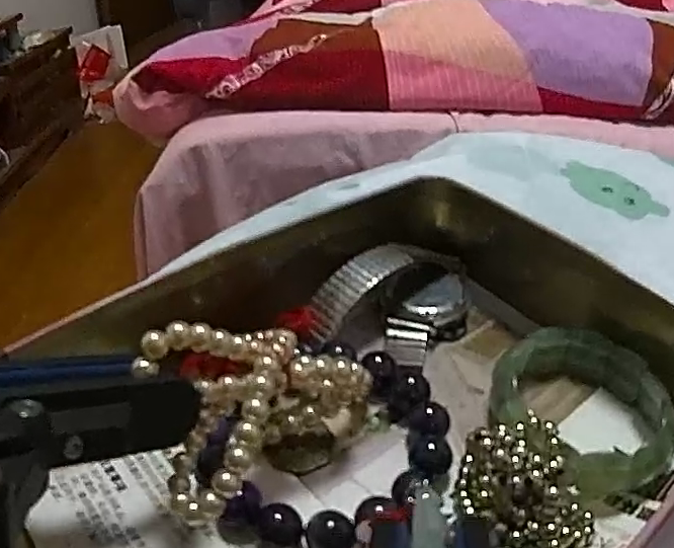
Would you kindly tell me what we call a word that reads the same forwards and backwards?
A palindrome.

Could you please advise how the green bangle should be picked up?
Gently by its rim, without knocking it.

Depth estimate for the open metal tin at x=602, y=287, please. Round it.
The camera is 0.2 m from the open metal tin at x=602, y=287.

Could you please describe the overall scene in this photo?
An open container holding assorted jewellery, including beaded pieces and a green bangle, sits in the foreground, with part of a dark gripper at the left. Behind it is a bed with a colourful patchwork cover, in a room with a wooden floor.

